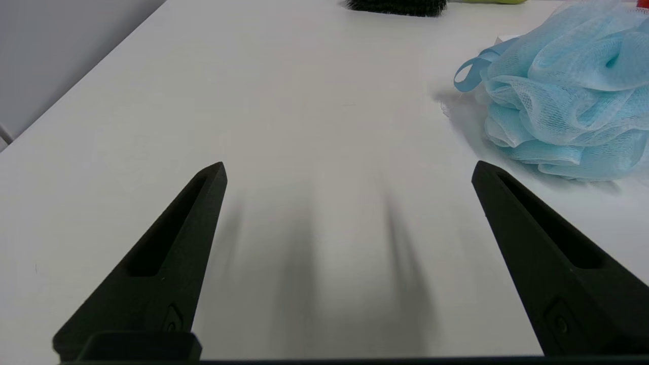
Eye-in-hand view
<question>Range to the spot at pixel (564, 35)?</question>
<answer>About 199 mm.</answer>
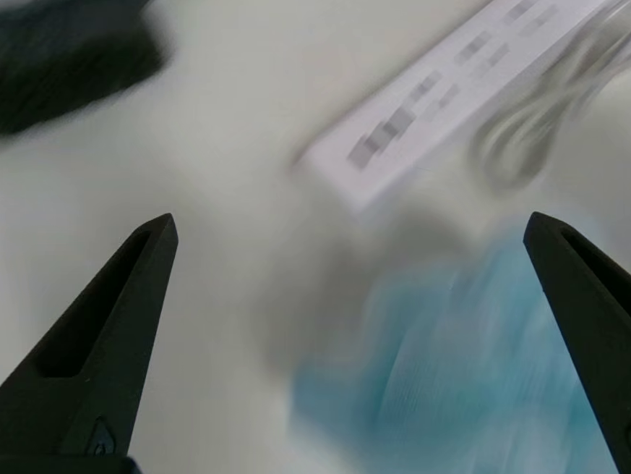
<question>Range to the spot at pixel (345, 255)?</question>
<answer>About 274 mm.</answer>
